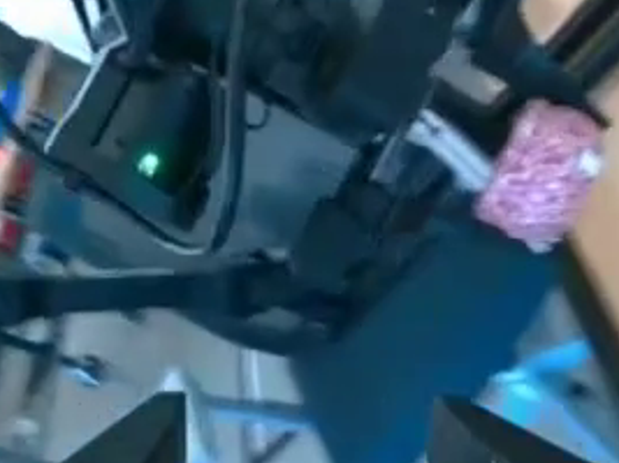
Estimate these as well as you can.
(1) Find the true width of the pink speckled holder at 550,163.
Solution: 1.7 inches
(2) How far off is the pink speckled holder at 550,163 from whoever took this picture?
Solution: 13.5 inches
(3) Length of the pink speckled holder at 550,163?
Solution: 2.5 inches
